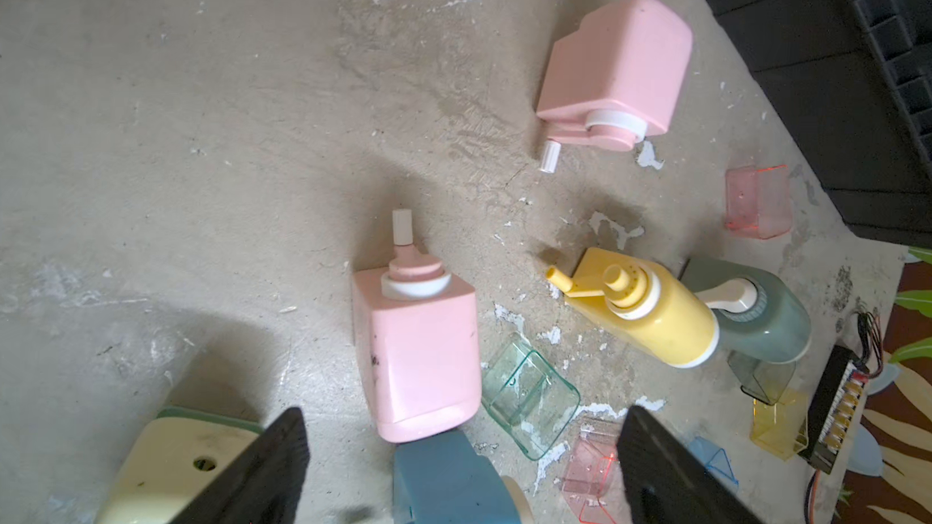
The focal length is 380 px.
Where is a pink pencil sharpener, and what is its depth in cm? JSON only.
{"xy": [615, 74], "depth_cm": 20.9}
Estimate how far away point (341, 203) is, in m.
0.228
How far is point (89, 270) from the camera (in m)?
0.185
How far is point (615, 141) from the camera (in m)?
0.228
